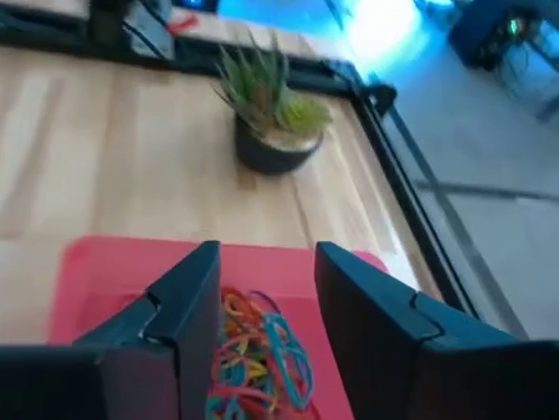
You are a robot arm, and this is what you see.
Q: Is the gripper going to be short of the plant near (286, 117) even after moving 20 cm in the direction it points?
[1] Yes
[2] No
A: [1]
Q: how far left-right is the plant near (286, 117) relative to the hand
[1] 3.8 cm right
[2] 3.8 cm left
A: [1]
